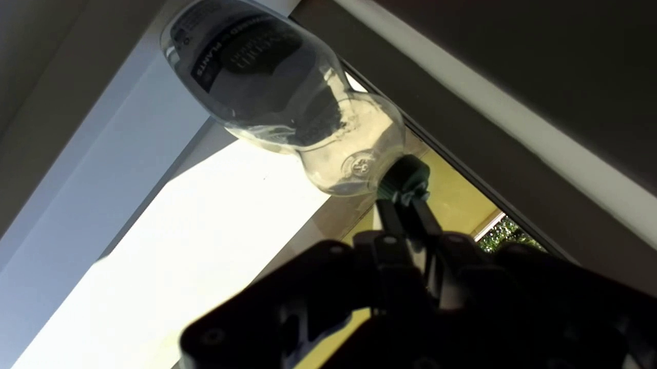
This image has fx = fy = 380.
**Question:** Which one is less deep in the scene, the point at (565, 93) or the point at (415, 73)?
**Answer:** The point at (565, 93) is nearer the lens.

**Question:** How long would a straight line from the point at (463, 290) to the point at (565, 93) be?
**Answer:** Roughly 11.6 centimetres.

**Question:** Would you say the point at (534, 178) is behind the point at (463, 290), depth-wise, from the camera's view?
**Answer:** yes

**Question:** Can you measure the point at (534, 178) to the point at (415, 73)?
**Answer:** About 12.0 centimetres, straight-line.

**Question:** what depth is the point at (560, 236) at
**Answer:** Close to 24.2 centimetres.

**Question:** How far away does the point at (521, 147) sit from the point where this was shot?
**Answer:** It's roughly 25.7 centimetres from the lens.

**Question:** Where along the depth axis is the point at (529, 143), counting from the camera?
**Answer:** It's 23.4 centimetres away.

